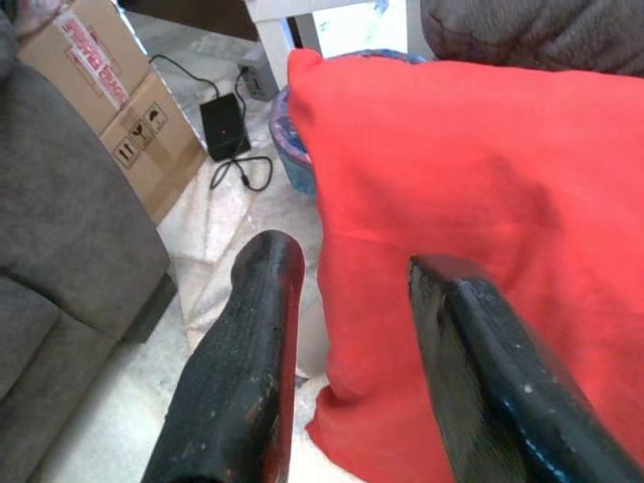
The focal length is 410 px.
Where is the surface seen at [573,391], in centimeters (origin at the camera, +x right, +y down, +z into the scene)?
(3.5, 2.1, 5.7)

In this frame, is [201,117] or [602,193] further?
[201,117]

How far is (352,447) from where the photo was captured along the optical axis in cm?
50.6

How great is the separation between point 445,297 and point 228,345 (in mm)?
39

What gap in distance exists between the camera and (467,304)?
0.070 m

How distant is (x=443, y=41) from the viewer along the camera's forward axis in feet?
0.827

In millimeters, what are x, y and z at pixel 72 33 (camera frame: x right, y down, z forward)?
(-411, -339, 661)

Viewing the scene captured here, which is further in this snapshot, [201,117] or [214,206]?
[201,117]

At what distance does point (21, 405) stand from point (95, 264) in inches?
7.94

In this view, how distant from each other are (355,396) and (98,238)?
421 millimetres

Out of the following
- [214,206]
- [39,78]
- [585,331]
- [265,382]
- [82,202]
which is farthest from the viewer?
[214,206]

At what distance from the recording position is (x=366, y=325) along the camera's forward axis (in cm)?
33.1

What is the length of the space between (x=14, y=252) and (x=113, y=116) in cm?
35.5

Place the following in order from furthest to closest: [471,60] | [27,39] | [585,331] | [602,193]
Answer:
[27,39], [471,60], [585,331], [602,193]

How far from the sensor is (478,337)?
6.4 centimetres

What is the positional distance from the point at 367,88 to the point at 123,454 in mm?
681

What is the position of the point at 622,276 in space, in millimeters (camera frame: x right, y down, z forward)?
(149, 18, 202)

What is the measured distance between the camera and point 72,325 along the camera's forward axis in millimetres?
578

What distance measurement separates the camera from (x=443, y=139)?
22.6 cm

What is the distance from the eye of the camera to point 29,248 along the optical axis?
1.629 ft

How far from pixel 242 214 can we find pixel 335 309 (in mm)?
564

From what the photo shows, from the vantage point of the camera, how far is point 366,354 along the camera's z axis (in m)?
0.355

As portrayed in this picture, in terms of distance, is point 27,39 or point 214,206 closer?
point 27,39
